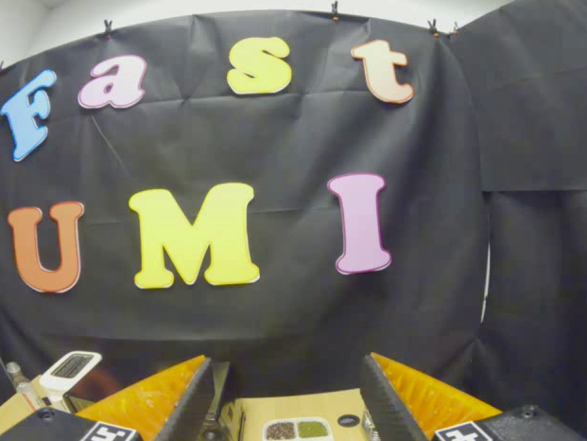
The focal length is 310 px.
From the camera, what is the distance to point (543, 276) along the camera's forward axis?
0.612 meters

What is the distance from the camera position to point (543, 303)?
1.968ft

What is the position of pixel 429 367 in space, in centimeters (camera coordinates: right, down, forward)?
(45.1, 54.2, 81.2)

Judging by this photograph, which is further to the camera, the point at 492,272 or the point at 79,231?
the point at 492,272

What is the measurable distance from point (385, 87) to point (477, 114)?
34.2 cm

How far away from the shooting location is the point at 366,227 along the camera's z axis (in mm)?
782

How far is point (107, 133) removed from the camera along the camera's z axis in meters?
0.743

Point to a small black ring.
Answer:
(349, 419)

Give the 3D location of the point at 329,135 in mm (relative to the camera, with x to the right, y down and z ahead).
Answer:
(98, -268, 807)

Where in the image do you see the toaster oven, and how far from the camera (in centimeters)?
(218,428), 38.9 centimeters

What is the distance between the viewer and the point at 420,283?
0.816 m

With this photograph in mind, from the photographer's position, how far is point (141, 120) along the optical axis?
2.490 ft

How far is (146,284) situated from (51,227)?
383mm

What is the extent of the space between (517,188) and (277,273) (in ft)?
2.483

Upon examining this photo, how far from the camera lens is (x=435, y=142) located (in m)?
0.834

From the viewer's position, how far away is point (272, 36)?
0.797 metres

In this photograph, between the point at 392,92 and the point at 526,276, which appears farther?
the point at 392,92

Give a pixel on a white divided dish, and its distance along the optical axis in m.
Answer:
[298,440], 0.486 m

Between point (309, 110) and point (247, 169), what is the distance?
0.872ft
